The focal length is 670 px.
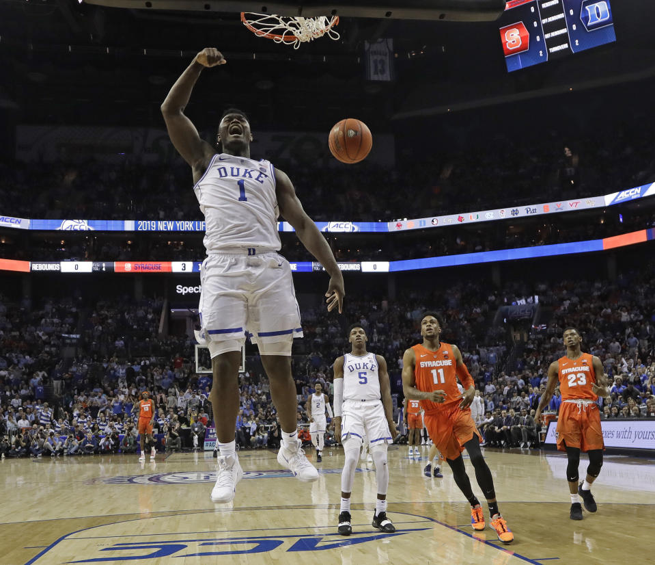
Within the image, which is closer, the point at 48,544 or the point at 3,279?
the point at 48,544

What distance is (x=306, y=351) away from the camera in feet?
100

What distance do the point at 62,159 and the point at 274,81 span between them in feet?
37.9

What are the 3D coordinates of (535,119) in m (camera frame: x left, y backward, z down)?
(-11.11, -35.53, -8.69)

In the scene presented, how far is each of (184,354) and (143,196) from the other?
30.8ft

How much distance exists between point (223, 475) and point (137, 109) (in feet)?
110

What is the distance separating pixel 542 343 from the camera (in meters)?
28.4

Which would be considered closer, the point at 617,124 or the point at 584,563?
the point at 584,563

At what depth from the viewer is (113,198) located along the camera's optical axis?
3325 cm

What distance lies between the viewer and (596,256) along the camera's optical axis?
110 feet

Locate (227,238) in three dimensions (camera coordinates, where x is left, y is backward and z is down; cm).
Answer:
(56, -372, -25)

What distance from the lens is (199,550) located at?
5.70m

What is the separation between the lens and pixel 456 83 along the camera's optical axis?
35062 millimetres

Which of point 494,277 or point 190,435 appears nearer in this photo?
point 190,435

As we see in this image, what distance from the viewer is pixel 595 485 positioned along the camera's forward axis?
9.79m

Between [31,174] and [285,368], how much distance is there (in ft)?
109

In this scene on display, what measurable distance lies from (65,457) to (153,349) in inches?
377

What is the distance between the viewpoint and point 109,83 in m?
33.1

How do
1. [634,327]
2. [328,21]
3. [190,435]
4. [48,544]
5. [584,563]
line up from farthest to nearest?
[634,327] → [190,435] → [328,21] → [48,544] → [584,563]

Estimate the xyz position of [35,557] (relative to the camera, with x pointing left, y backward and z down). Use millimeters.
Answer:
(2455, -5609, 2309)

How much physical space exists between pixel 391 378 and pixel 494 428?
9024 mm

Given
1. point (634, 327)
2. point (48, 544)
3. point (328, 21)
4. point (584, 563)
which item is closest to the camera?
point (584, 563)

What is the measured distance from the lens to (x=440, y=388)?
686 centimetres
